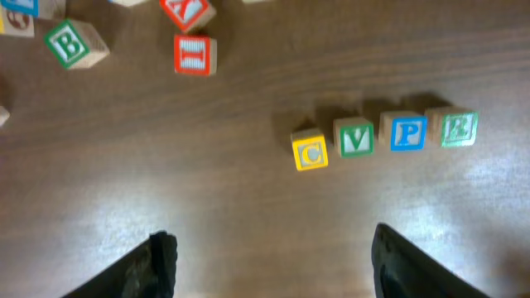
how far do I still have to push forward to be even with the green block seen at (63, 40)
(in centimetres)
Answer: 17.1 cm.
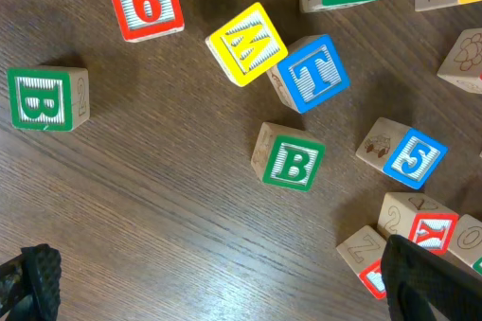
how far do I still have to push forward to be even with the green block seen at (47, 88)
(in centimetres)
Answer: 7.7 cm.
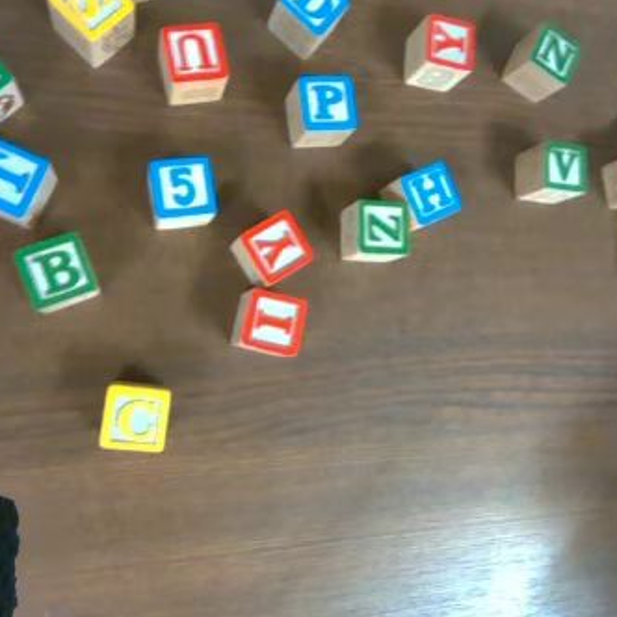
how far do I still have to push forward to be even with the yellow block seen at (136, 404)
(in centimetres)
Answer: 17.0 cm.
